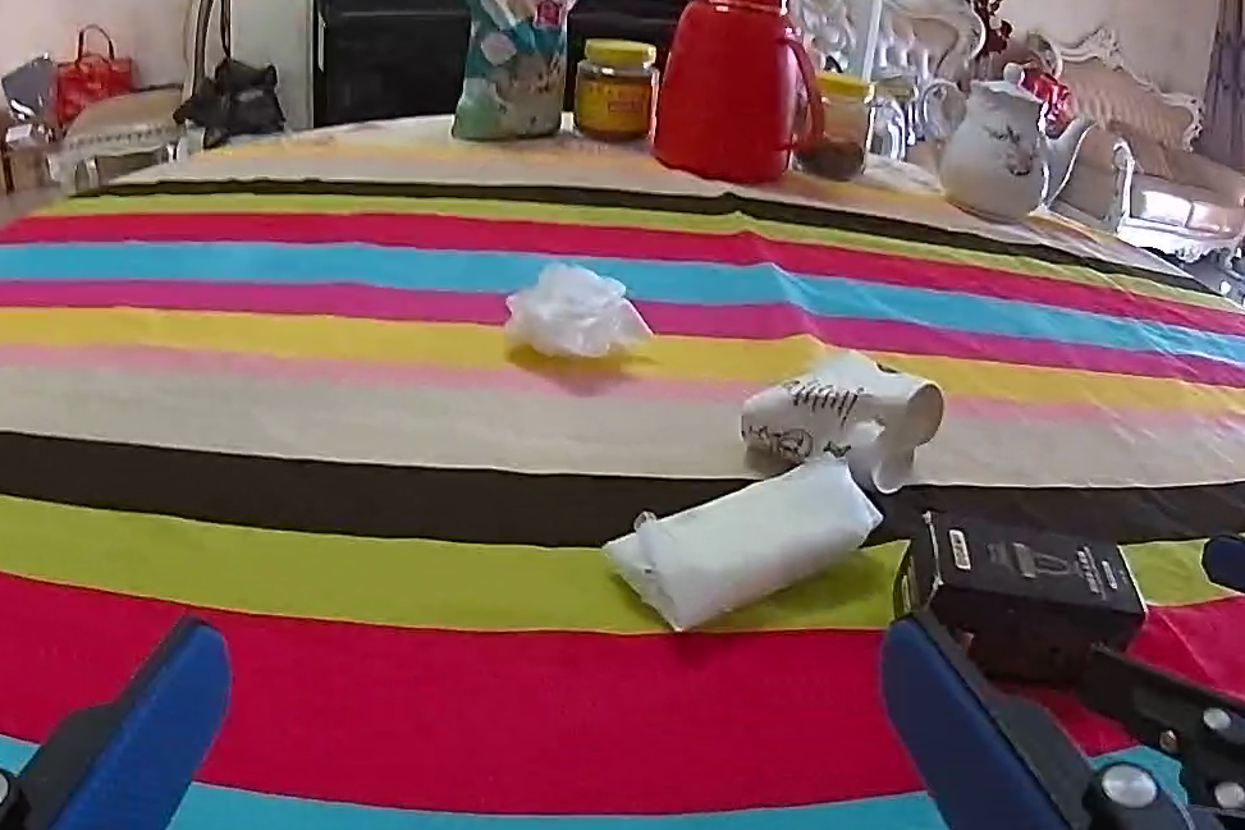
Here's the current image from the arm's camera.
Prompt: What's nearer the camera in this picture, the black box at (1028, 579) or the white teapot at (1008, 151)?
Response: The black box

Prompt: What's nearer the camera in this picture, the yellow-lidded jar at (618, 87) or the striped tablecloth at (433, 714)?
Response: The striped tablecloth

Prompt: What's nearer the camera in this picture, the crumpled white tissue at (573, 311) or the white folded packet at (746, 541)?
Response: The white folded packet

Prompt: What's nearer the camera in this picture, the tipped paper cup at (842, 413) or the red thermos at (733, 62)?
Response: The tipped paper cup

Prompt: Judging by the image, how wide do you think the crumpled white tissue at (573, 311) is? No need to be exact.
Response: Approx. 5 cm

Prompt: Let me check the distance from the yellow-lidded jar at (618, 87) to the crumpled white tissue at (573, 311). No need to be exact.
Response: Approx. 48 cm

